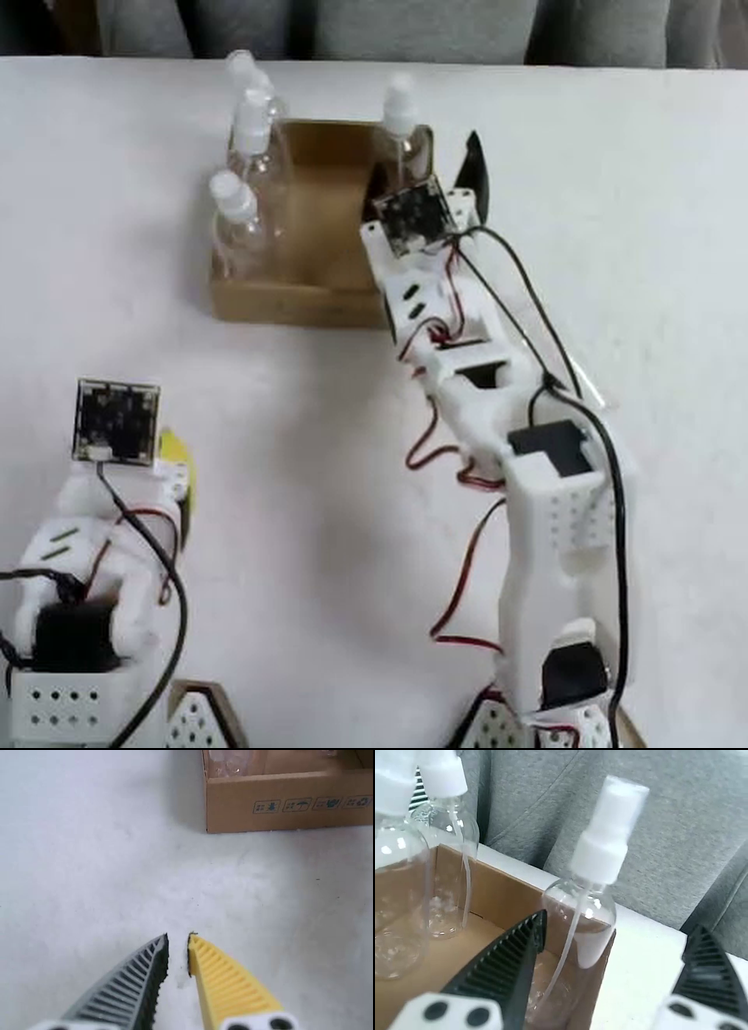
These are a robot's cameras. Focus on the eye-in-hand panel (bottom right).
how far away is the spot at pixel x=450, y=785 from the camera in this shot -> approx. 141 millimeters
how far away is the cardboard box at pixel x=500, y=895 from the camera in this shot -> approx. 206 millimeters
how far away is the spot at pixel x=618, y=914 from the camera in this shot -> approx. 305 millimeters
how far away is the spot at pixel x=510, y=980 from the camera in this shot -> approx. 91 millimeters
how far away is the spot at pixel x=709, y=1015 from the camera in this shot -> approx. 71 millimeters
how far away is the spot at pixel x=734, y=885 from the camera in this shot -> approx. 296 millimeters
